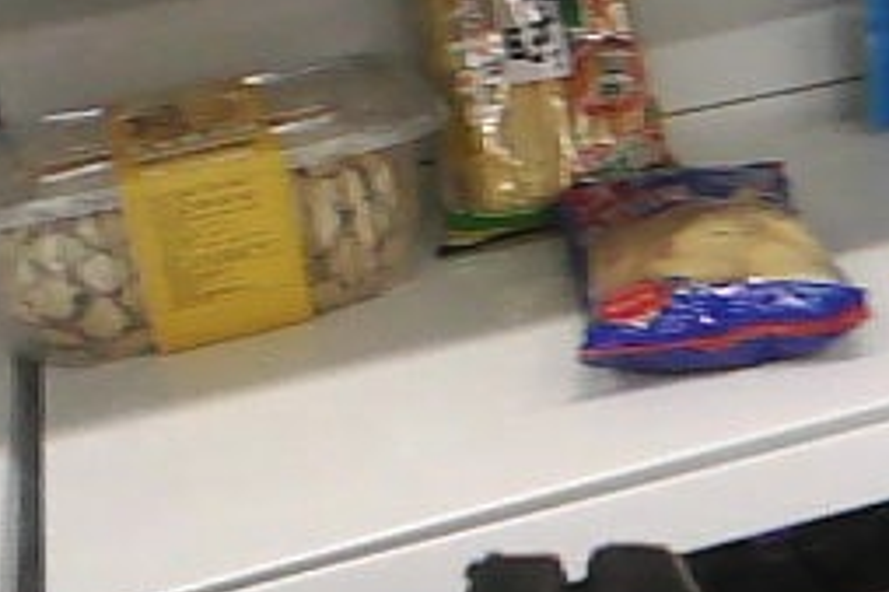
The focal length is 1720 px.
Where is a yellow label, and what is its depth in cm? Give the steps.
Position in the image: (204, 180)
Edge pixels: (127, 231), (291, 196)
Span in the image = √((291 − 127)² + (231 − 196)²) = 168 px
Real span ≈ 7.2 cm
Distance from the camera = focal length × real span / span in the image = 1720 × 7.2 / 168 = 73.7 cm
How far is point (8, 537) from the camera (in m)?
0.652
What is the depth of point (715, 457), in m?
0.621
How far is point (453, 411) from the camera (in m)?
0.682
